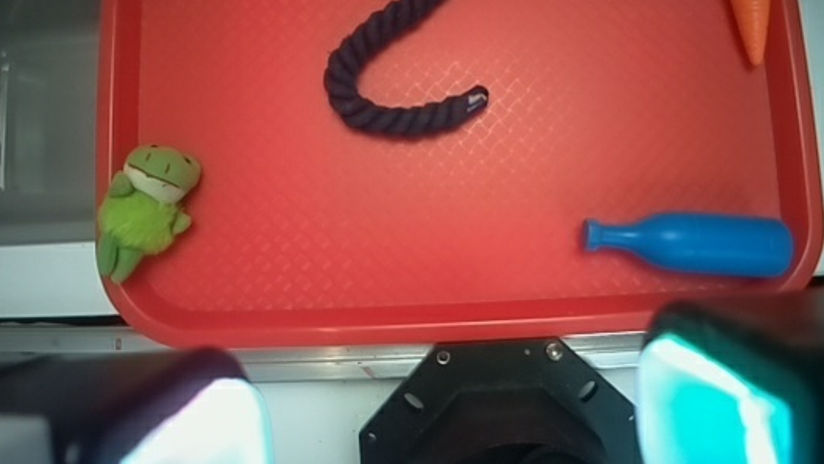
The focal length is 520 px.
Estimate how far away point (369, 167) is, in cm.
29.9
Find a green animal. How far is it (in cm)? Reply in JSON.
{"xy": [145, 207], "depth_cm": 26.7}
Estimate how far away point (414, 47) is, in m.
0.306
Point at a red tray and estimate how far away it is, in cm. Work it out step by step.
Pixel: (610, 281)
Opposite edges: (99, 103), (803, 62)
Size in the image = √((803 - 99)² + (103 - 62)²) = 705 px
Physical size ≈ 42.3 cm
Depth = focal length · physical size / size in the image = 520 · 42.3 / 705 = 31.2 cm
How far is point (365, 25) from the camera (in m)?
0.295
